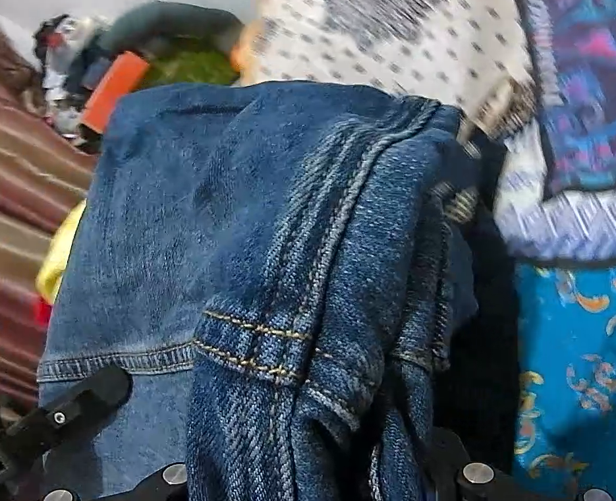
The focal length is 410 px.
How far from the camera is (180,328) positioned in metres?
0.138

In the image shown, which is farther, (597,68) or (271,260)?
(597,68)

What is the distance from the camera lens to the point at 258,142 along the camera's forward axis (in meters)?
0.138

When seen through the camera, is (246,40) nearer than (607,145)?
No

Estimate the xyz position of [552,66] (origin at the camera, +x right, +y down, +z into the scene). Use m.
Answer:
(0.147, -0.118, 0.199)

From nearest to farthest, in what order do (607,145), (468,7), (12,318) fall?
(607,145)
(468,7)
(12,318)

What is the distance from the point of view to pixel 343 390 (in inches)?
2.98

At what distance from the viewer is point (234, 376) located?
0.076 metres

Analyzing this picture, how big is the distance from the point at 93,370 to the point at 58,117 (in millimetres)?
1600

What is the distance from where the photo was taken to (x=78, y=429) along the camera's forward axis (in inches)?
5.47

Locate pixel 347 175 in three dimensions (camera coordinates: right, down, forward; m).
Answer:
(0.009, -0.018, 0.093)

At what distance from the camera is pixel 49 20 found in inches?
51.13

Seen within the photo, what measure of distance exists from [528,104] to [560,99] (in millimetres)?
26

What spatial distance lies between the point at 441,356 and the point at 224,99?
136mm

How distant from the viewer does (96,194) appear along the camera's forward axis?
0.588ft

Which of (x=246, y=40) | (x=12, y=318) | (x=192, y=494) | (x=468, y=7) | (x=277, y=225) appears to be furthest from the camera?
(x=12, y=318)

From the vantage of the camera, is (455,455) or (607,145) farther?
(607,145)

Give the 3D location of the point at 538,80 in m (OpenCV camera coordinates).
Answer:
(0.141, -0.111, 0.210)

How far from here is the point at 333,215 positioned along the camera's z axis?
8.9 centimetres

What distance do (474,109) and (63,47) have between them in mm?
1430

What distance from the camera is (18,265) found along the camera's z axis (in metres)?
1.226

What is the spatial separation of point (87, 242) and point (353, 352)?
0.150 metres

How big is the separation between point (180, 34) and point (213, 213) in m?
1.315
